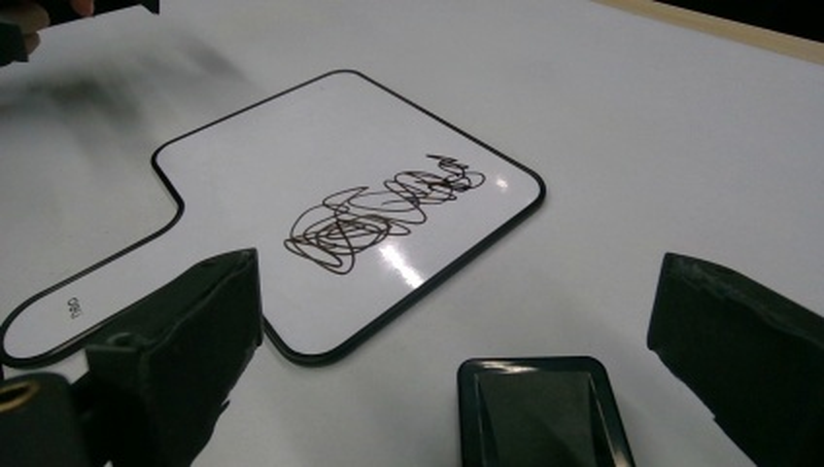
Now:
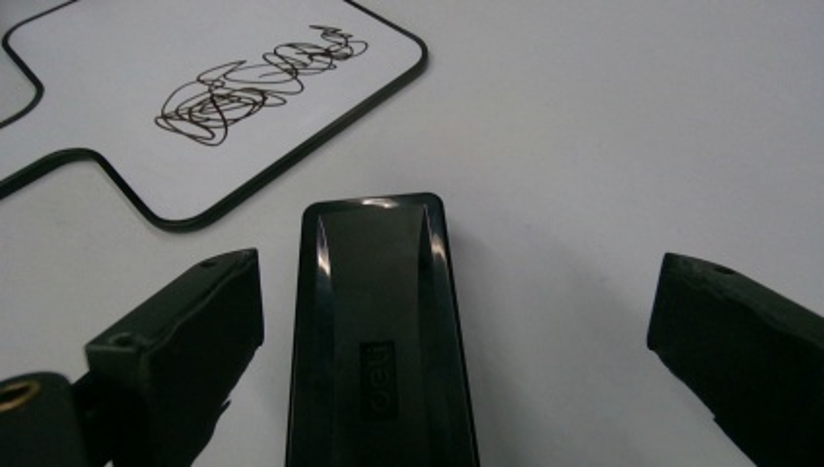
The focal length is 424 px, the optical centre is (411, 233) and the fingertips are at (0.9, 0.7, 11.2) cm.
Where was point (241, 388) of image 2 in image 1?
out of view
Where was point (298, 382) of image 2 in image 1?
out of view
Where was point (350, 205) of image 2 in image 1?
[508, 366]
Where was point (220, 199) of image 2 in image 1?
[352, 334]
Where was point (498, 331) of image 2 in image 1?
out of view
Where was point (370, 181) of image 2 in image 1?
[502, 324]
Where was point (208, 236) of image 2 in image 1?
[339, 372]
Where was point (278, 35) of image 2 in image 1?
[397, 163]
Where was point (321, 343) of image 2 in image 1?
out of view
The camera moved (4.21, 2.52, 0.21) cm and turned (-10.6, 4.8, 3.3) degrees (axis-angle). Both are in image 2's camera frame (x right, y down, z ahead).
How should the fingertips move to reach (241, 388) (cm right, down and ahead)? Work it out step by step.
In image 1: out of view, so can't triangulate
Depth by eye ≈ 14.2 cm
Right of the camera = (x − centre x) × depth ÷ focal length = (241 − 411) × 14.2 ÷ 424 = -5.7 cm
Down from the camera = (y − centre y) × depth ÷ focal length = (388 − 233) × 14.2 ÷ 424 = 5.2 cm
From the fingertips = (right, down, depth) − fingertips = (-5.7, 5.2, 14.2) − (0.9, 0.7, 11.2) = (-6.6, 4.5, 3.0) cm
Would closing now pinch that exact spot? no
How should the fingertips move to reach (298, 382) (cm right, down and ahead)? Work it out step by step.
In image 1: out of view, so can't triangulate
Depth by eye ≈ 11.9 cm
Right of the camera = (x − centre x) × depth ÷ focal length = (298 − 411) × 11.9 ÷ 424 = -3.2 cm
Down from the camera = (y − centre y) × depth ÷ focal length = (382 − 233) × 11.9 ÷ 424 = 4.2 cm
From the fingertips = (right, down, depth) − fingertips = (-3.2, 4.2, 11.9) − (0.9, 0.7, 11.2) = (-4.1, 3.5, 0.7) cm
Would closing now pinch that exact spot? no
